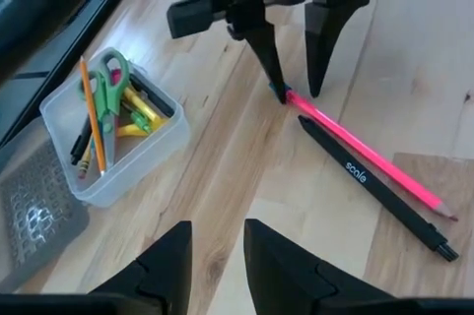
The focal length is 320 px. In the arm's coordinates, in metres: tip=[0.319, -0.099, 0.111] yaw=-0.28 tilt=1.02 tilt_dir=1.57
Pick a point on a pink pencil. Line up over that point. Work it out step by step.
Pink pencil: pixel (399, 176)
Going straight down, the gripper lands at: (288, 313)
Error right in the image ≈ 0.087 m
Error up in the image ≈ 0.075 m
Image right, in the arm's axes = (cos(yaw), sin(yaw)) = (cos(-0.28), sin(-0.28)) = (0.961, -0.276)
Image up, in the arm's axes = (-sin(yaw), cos(yaw)) = (0.276, 0.961)
Move = error right × image right + error up × image up = 0.087 × (0.961, -0.276) + 0.075 × (0.276, 0.961) = (0.104, 0.048) m
Goal = tip + move = (0.319, -0.099) + (0.104, 0.048) = (0.423, -0.051) m
Length of the move = √(0.104² + 0.048²) = 0.115 m
Already lined up (within 0.02 m)? 0.115 ≥ 0.02, so no
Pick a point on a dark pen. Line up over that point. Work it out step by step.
Dark pen: pixel (421, 227)
Going straight down, the gripper lands at: (288, 313)
Error right in the image ≈ 0.086 m
Error up in the image ≈ 0.037 m
Image right, in the arm's axes = (cos(yaw), sin(yaw)) = (cos(-0.28), sin(-0.28)) = (0.961, -0.276)
Image up, in the arm's axes = (-sin(yaw), cos(yaw)) = (0.276, 0.961)
Move = error right × image right + error up × image up = 0.086 × (0.961, -0.276) + 0.037 × (0.276, 0.961) = (0.093, 0.012) m
Goal = tip + move = (0.319, -0.099) + (0.093, 0.012) = (0.412, -0.087) m
Length of the move = √(0.093² + 0.012²) = 0.094 m
Already lined up (within 0.02 m)? 0.094 ≥ 0.02, so no
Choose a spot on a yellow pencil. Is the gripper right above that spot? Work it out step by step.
Yellow pencil: pixel (100, 147)
Going straight down, the gripper lands at: (288, 313)
Error right in the image ≈ -0.163 m
Error up in the image ≈ 0.178 m
Image right, in the arm's axes = (cos(yaw), sin(yaw)) = (cos(-0.28), sin(-0.28)) = (0.961, -0.276)
Image up, in the arm's axes = (-sin(yaw), cos(yaw)) = (0.276, 0.961)
Move = error right × image right + error up × image up = -0.163 × (0.961, -0.276) + 0.178 × (0.276, 0.961) = (-0.108, 0.216) m
Goal = tip + move = (0.319, -0.099) + (-0.108, 0.216) = (0.211, 0.117) m
Length of the move = √((-0.108)² + 0.216²) = 0.241 m
Lined up (within 0.02 m)? 0.241 ≥ 0.02, so no
